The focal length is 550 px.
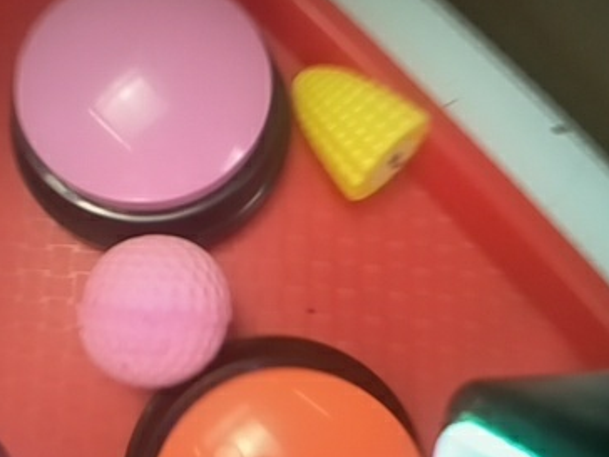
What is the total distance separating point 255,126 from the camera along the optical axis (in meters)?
0.151

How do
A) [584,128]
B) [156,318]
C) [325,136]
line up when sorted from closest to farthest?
[156,318] → [325,136] → [584,128]

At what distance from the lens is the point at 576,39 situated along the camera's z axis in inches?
7.96

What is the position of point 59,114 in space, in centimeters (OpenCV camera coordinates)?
(-6.5, -3.1, 14.2)

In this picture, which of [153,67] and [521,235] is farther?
[521,235]

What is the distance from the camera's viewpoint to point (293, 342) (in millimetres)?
158

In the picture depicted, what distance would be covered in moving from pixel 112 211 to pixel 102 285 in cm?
2.2

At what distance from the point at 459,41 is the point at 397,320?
0.357ft

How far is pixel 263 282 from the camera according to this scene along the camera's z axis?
0.176 metres

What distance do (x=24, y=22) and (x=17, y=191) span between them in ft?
0.200

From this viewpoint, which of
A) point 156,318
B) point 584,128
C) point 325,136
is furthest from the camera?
point 584,128

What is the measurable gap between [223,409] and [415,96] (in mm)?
114

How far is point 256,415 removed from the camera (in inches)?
5.21

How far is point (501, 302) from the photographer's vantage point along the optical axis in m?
0.190

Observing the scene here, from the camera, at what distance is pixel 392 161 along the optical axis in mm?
174

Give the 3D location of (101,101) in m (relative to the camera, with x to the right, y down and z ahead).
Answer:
(-0.054, -0.034, 0.144)

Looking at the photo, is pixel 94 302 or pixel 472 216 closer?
pixel 94 302

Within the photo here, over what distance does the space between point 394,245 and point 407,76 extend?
0.054m

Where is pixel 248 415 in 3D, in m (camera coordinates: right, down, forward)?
(-0.013, 0.046, 0.132)

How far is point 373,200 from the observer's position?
7.46 inches

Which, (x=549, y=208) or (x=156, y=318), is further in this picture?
(x=549, y=208)

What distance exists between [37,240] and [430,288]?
12.8cm

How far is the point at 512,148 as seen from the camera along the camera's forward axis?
0.208 m
